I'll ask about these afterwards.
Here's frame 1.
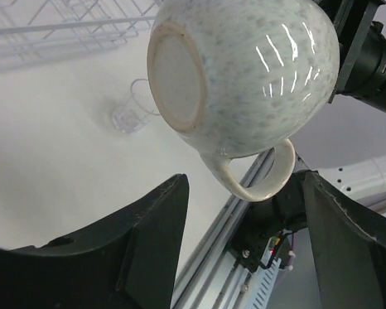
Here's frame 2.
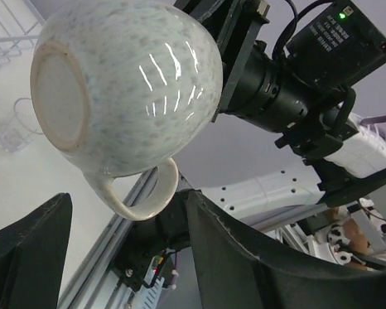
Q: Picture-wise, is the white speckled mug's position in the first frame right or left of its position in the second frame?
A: right
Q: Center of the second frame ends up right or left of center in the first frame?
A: right
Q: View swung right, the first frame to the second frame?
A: yes
